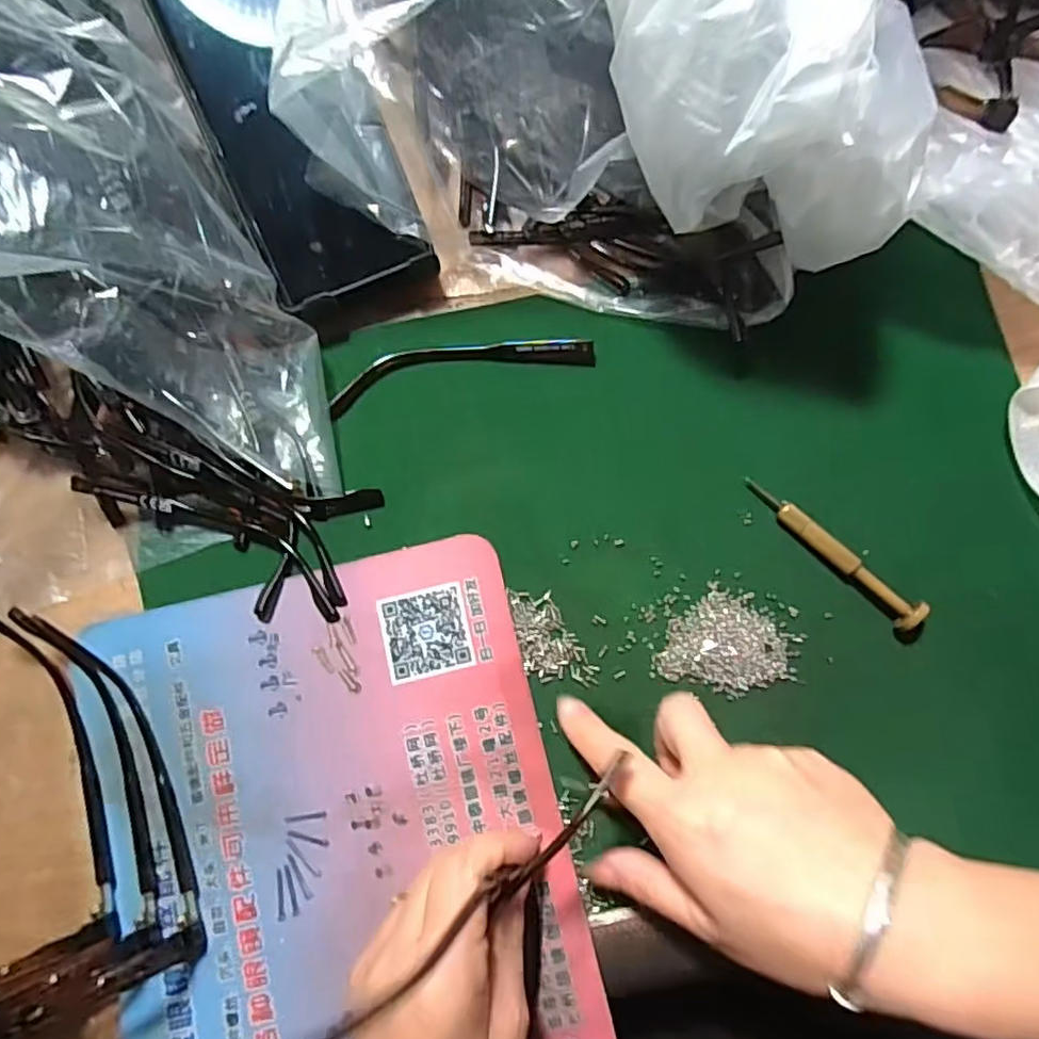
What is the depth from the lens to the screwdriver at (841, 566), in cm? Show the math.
Opposite edges: (748, 479), (916, 639)
Real size parallel to the image plane: about 10.4 cm
Apparent size = sqrt((916 - 748)^2 + (639 - 479)^2) = 232 px
Focal length: about 660 px
Distance from the camera = focal length * real size / apparent size = 660 * 10.4 / 232 = 29.6 cm
